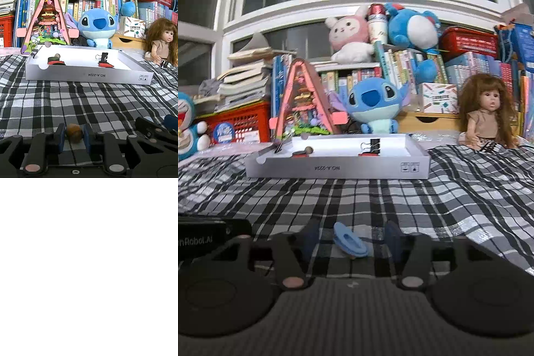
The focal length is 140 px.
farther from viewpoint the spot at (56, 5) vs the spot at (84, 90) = The spot at (56, 5).
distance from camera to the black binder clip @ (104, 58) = 45 centimeters.
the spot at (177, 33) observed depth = 55 centimeters.
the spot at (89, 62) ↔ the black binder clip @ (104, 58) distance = 5 centimeters.
